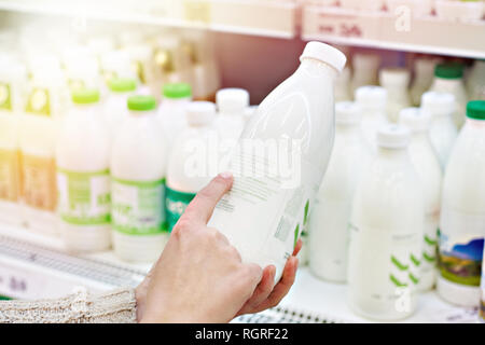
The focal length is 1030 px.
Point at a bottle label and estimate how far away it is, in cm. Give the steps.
Position in the image: (138, 206)
Edge pixels: (114, 178), (160, 232)
Size in the image = √((160 - 114)² + (232 - 178)²) = 71 px
Actual size ≈ 9.2 cm
Distance = focal length × actual size / size in the image = 1030 × 9.2 / 71 = 133.5 cm
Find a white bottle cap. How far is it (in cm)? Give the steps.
Position in the image: (324, 54)
Edge pixels: (305, 47), (346, 61)
Size in the image = √((346 - 305)² + (61 - 47)²) = 43 px
Actual size ≈ 4.3 cm
Distance = focal length × actual size / size in the image = 1030 × 4.3 / 43 = 103.0 cm
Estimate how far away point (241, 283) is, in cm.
93.9
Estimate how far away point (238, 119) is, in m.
1.307
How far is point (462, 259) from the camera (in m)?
1.245
